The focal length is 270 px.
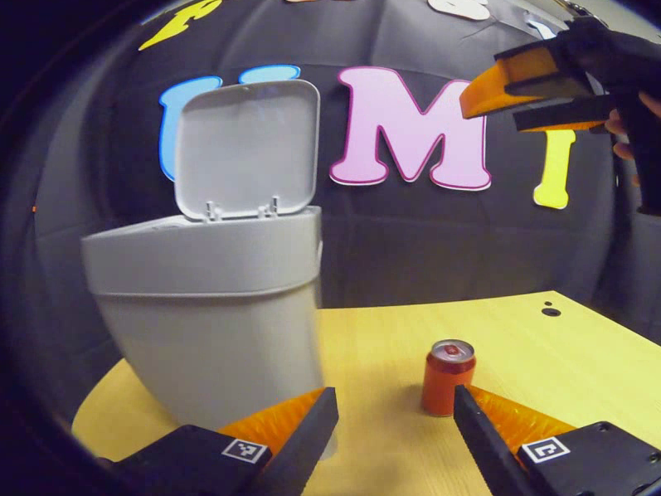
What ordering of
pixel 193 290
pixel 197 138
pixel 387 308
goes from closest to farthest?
pixel 193 290 → pixel 197 138 → pixel 387 308

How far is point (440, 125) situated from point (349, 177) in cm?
23.4

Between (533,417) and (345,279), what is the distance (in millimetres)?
567

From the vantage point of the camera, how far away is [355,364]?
1.410 feet

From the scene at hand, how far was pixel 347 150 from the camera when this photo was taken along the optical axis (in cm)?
51.0

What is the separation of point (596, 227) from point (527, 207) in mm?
345

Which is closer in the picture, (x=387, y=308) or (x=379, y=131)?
(x=379, y=131)

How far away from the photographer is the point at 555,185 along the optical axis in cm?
50.4

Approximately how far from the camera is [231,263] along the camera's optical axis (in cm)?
14.4

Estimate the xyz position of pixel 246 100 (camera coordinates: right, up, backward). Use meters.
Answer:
(-0.124, 0.217, -0.288)

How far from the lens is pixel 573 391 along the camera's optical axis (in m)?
0.231

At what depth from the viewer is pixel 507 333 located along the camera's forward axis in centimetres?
45.7

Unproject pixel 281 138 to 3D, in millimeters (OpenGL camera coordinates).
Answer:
(-70, 157, -309)

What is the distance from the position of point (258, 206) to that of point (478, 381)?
0.450 m

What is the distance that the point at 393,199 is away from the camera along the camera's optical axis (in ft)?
1.792

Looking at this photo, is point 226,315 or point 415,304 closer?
point 226,315

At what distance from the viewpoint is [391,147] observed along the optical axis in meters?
0.502
